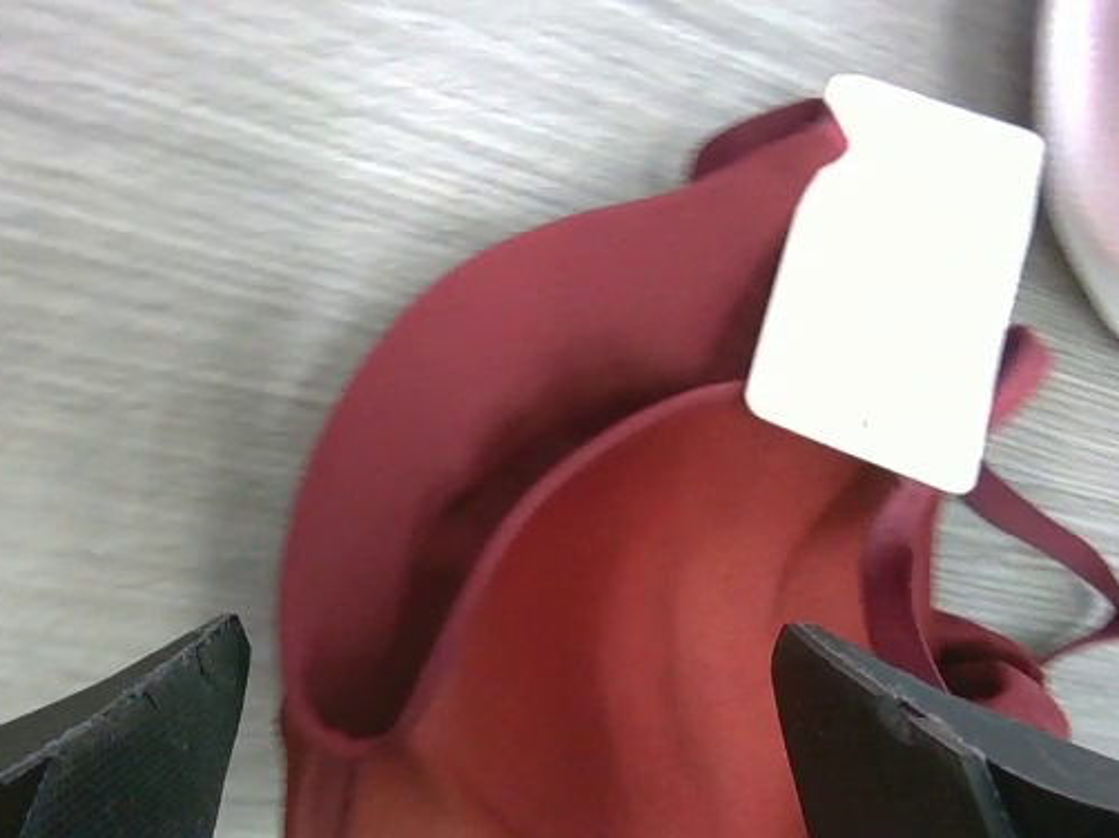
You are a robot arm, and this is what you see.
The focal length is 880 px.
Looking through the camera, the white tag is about 6.5 inches away.
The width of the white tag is 1.7 inches.
